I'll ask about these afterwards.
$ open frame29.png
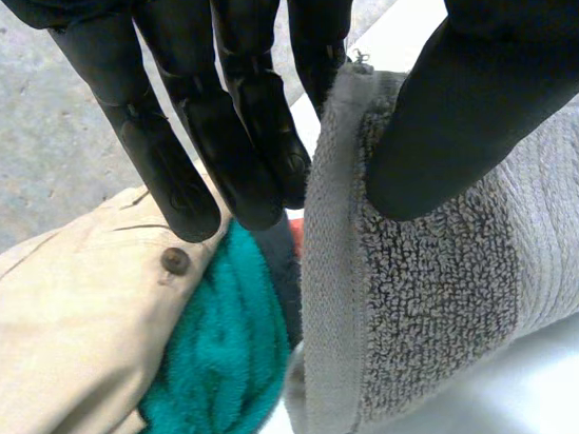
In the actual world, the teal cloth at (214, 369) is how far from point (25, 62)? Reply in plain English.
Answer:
Measured point to point, the teal cloth at (214, 369) and point (25, 62) are 19.9 inches apart.
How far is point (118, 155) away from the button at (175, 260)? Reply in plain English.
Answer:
The direct distance between point (118, 155) and the button at (175, 260) works out to 17.0 inches.
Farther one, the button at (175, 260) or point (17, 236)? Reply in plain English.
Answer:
From the camera's viewpoint, the farther of the button at (175, 260) and point (17, 236) is point (17, 236).
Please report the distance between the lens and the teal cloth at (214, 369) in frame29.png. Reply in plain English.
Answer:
From the lens, the teal cloth at (214, 369) in frame29.png is about 8.7 inches away.
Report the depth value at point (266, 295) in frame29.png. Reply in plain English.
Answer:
By my estimate, point (266, 295) in frame29.png is 10.1 inches from the camera.
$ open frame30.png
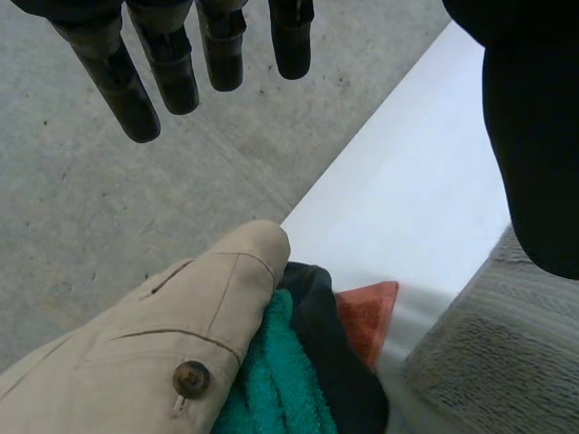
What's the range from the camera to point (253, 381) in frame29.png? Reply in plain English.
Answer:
From the lens, point (253, 381) in frame29.png is about 9.3 inches away.
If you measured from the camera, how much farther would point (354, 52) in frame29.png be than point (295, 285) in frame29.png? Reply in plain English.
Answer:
Along the optical axis, point (354, 52) in frame29.png lies beyond point (295, 285) in frame29.png by 16.8 inches.
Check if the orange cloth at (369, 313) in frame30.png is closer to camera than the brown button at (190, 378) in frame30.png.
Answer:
no
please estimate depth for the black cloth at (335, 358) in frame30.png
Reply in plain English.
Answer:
The distance between the lens and the black cloth at (335, 358) in frame30.png is 8.4 inches.
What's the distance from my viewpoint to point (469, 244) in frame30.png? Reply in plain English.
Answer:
Seen from the camera, point (469, 244) in frame30.png lies at a depth of 10.6 inches.
